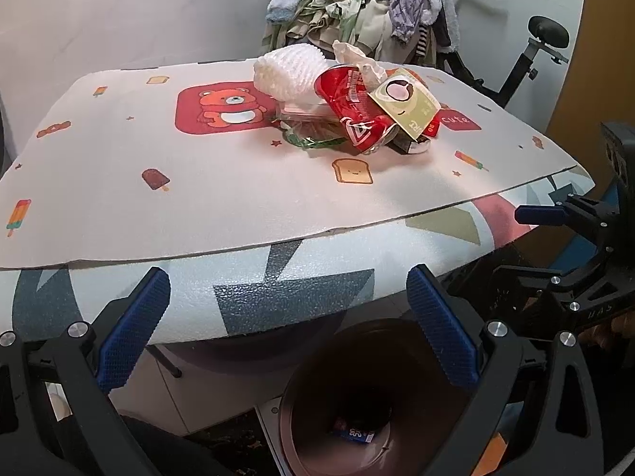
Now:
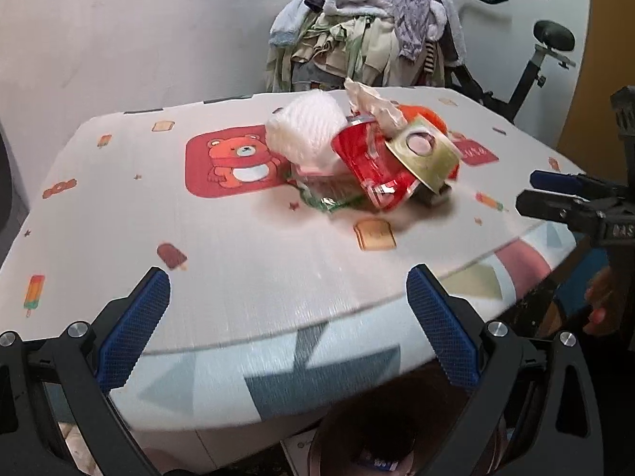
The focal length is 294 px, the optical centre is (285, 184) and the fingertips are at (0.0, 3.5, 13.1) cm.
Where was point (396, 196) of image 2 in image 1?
[373, 134]
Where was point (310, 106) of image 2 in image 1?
[297, 52]
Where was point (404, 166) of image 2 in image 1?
[382, 110]
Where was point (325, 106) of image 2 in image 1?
[311, 55]
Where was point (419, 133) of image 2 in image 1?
[398, 81]
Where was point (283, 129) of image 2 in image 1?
[270, 67]
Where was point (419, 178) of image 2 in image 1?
[397, 121]
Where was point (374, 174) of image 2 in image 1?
[354, 115]
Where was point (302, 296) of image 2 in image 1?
[277, 217]
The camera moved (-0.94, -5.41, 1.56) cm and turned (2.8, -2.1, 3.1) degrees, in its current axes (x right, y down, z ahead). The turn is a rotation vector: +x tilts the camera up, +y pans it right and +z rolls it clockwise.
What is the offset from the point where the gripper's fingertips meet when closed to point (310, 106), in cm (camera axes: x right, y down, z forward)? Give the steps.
Match in image 1: (297, 52)
Lens distortion: too large to triangulate
Depth by eye ≈ 31.1 cm
Right of the camera ≈ 2.7 cm
Down from the camera ≈ -8.5 cm
From the fingertips = (right, down, depth) − fingertips = (2.7, -8.5, 31.1) − (0.0, 3.5, 13.1) = (2.7, -12.0, 18.0) cm
Between the fingers? no
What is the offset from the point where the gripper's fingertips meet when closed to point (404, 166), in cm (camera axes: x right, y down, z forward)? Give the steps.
Match in image 1: (382, 110)
Lens distortion: too large to triangulate
Depth by eye ≈ 29.3 cm
Right of the camera ≈ 12.5 cm
Down from the camera ≈ -1.9 cm
From the fingertips = (right, down, depth) − fingertips = (12.5, -1.9, 29.3) − (0.0, 3.5, 13.1) = (12.5, -5.4, 16.2) cm
Between the fingers? no
